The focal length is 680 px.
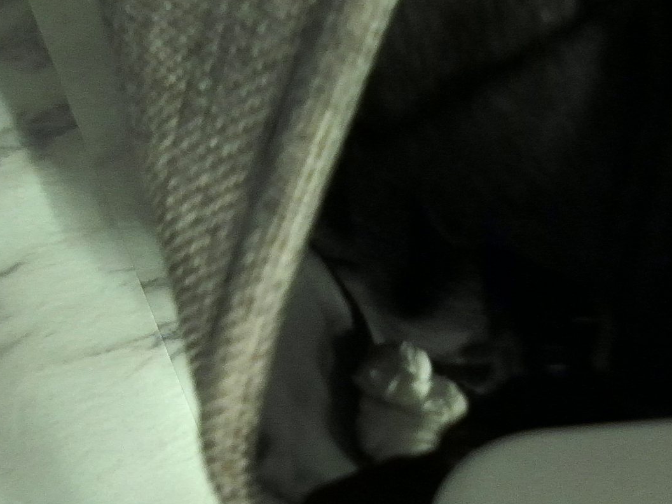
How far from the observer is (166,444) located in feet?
0.798

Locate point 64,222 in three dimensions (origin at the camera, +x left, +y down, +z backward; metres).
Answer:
(0.080, -0.008, -0.205)

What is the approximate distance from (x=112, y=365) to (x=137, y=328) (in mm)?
16

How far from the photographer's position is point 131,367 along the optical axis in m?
0.229

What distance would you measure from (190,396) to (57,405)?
0.043 m

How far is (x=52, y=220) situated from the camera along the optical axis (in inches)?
8.02

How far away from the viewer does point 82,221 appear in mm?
206

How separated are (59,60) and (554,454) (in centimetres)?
16.5

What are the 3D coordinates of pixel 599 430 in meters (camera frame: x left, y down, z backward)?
(-0.031, 0.021, -0.081)

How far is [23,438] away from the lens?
9.01 inches

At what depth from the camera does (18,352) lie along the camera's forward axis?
217mm

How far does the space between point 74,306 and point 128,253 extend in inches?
0.94

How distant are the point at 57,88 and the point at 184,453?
131 millimetres

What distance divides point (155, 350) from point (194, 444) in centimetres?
4.1

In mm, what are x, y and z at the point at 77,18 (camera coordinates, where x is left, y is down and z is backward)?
(68, -61, -185)

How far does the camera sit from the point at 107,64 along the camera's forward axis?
191 mm

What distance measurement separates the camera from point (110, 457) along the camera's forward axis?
0.787ft

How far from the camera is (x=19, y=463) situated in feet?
0.761
